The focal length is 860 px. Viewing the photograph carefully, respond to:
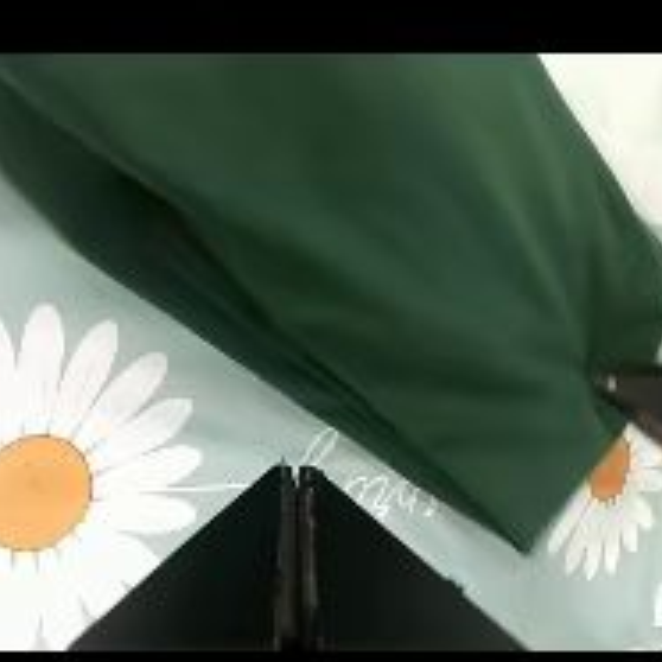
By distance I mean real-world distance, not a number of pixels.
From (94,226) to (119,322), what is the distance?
3.2 centimetres

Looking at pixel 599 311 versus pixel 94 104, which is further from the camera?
pixel 599 311

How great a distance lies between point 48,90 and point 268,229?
8.8 centimetres

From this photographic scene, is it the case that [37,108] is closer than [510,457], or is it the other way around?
[37,108]

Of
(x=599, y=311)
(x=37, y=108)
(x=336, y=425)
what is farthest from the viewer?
(x=599, y=311)

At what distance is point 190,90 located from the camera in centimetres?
29.0

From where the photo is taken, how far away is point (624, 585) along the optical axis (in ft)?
1.575

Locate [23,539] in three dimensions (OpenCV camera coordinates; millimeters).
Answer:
(-98, 66, 267)

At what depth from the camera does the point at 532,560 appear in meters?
0.427

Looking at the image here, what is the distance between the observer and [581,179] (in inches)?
16.42

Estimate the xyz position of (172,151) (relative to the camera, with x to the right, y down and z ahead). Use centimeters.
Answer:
(-5.3, -6.0, 28.7)

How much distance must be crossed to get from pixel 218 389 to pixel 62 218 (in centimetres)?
8.2

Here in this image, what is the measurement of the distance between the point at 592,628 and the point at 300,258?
0.935 feet

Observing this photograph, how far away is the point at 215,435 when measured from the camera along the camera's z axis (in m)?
0.307

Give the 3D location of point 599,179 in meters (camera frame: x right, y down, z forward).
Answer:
(0.132, -0.074, 0.425)

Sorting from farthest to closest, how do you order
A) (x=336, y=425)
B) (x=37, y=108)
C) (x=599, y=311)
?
(x=599, y=311) > (x=336, y=425) > (x=37, y=108)

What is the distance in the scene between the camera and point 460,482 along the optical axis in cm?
38.8

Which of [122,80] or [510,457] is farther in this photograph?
[510,457]

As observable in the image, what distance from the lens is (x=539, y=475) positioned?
16.60 inches

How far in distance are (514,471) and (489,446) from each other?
2.4 centimetres

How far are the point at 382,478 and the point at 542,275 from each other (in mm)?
126

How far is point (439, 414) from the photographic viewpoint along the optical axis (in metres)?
0.376

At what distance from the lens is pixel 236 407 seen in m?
0.312
